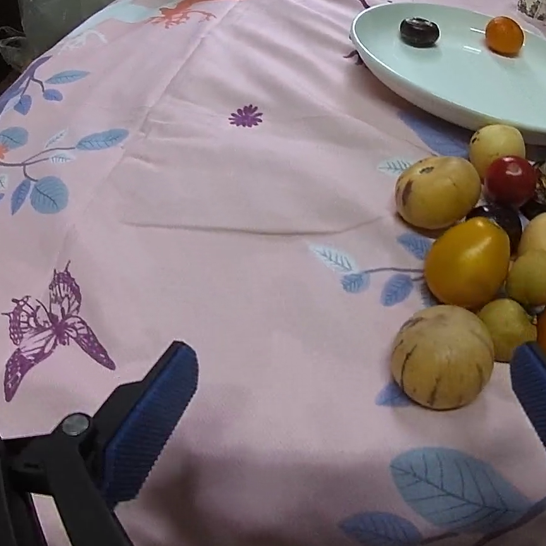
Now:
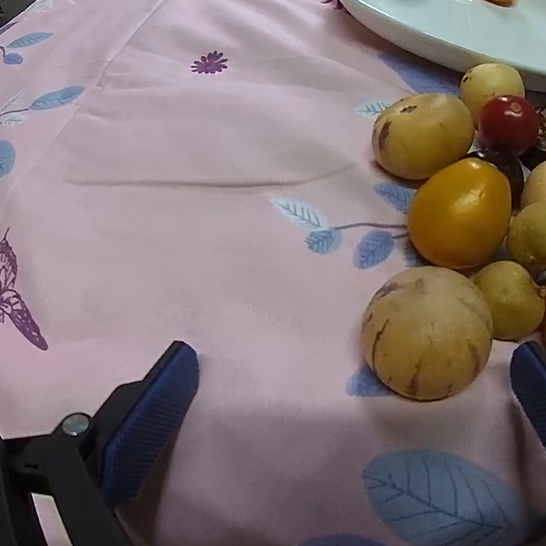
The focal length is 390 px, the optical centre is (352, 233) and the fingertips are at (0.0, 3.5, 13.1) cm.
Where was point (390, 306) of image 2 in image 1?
[417, 333]
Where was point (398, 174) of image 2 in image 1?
[417, 225]
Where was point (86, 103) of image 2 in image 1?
[132, 147]
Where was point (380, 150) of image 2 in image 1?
[403, 205]
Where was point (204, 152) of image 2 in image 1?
[249, 203]
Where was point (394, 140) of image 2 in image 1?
[415, 197]
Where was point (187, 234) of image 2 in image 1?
[238, 274]
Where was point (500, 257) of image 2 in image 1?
[501, 296]
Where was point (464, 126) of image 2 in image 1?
[473, 184]
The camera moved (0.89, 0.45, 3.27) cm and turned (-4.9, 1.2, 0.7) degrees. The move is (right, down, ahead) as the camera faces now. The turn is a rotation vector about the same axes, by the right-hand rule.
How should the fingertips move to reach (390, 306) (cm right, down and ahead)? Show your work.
Match in image 1: (417, 333)
Lens distortion: too large to triangulate
Estimated depth: about 11.0 cm
Right of the camera = (x - centre x) * depth / focal length = (390 - 352) * 11.0 / 390 = 1.1 cm
Down from the camera = (y - centre y) * depth / focal length = (306 - 233) * 11.0 / 390 = 2.1 cm
From the fingertips = (right, down, depth) - fingertips = (1.1, 2.1, 11.0) - (0.0, 3.5, 13.1) = (1.1, -1.4, -2.1) cm
Between the fingers? no
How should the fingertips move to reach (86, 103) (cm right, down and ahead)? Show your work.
Match in image 1: (132, 147)
Lens distortion: too large to triangulate
Estimated depth: about 18.9 cm
Right of the camera: about -16.5 cm
Down from the camera: about -8.0 cm
From the fingertips = (right, down, depth) - fingertips = (-16.5, -8.0, 18.9) - (0.0, 3.5, 13.1) = (-16.5, -11.5, 5.8) cm
Between the fingers? no
